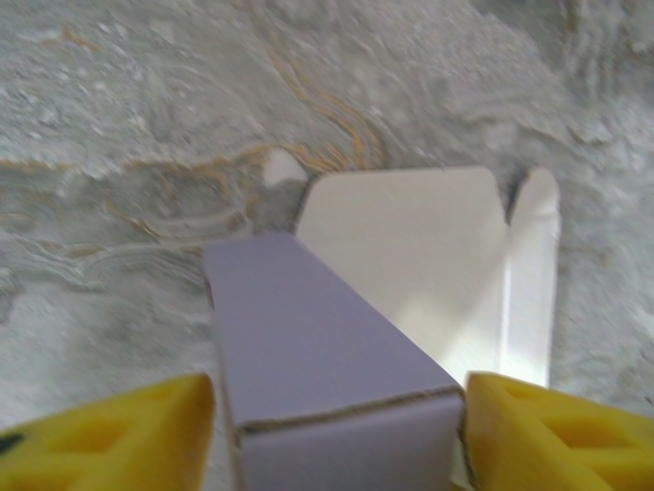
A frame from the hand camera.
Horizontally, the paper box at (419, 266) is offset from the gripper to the right.
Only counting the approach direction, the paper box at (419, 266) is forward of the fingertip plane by 13.6 cm.
